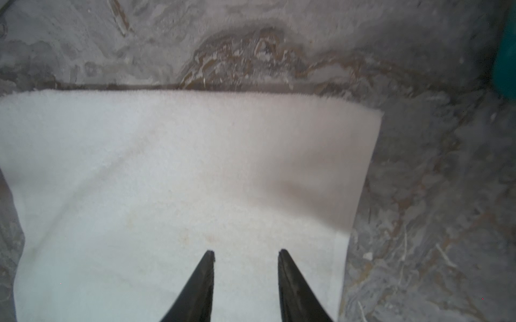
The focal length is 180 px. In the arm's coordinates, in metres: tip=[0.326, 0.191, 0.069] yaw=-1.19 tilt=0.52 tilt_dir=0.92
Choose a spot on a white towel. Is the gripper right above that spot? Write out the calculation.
White towel: pixel (146, 178)
Where the gripper would land: (264, 221)
Gap right in the image ≈ -0.116 m
Gap up in the image ≈ 0.029 m
Image right, in the arm's axes = (cos(yaw), sin(yaw)) = (cos(-1.19), sin(-1.19)) = (0.372, -0.928)
Image up, in the arm's axes = (-sin(yaw), cos(yaw)) = (0.928, 0.372)
Move = gap right · image right + gap up · image up = -0.116 · (0.372, -0.928) + 0.029 · (0.928, 0.372) = (-0.016, 0.118) m
Goal = tip + move = (0.326, 0.191) + (-0.016, 0.118) = (0.310, 0.309) m
Distance to move = √((-0.016)² + 0.118²) = 0.119 m
Lined up (within 0.02 m)? 0.119 ≥ 0.02, so no
